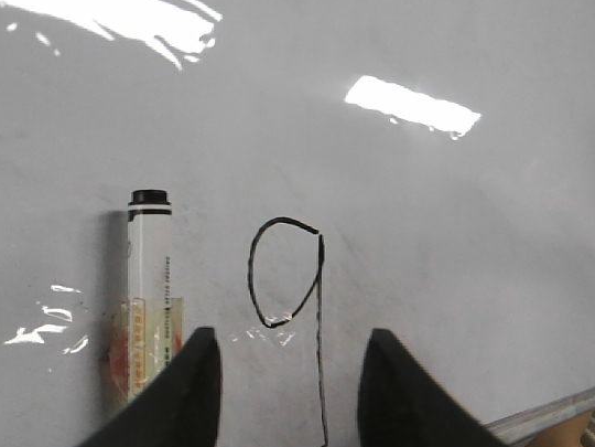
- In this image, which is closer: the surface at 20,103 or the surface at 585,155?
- the surface at 20,103
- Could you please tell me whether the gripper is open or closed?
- It is open.
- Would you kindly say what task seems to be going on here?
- The robot seems to be writing or drawing characters on a whiteboard, or getting ready to pick up the marker lying there.
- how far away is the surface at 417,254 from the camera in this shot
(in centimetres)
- 34.1 centimeters
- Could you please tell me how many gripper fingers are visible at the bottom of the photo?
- There are two gripper fingers visible.
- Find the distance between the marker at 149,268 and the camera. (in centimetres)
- 19.7 centimeters
